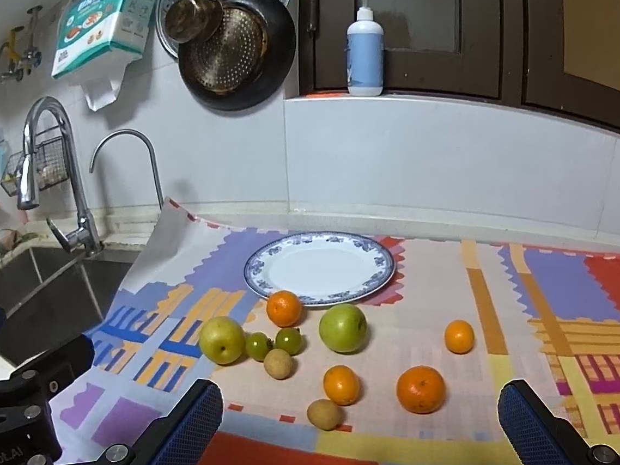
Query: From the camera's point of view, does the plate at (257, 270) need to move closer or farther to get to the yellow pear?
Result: Closer.
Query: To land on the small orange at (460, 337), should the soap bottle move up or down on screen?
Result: Down.
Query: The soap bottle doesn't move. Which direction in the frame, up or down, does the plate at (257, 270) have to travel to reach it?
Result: Up.
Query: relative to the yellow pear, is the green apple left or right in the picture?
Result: Right.
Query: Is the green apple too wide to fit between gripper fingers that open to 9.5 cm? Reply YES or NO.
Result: NO.
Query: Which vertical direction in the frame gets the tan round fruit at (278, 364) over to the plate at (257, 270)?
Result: Up.
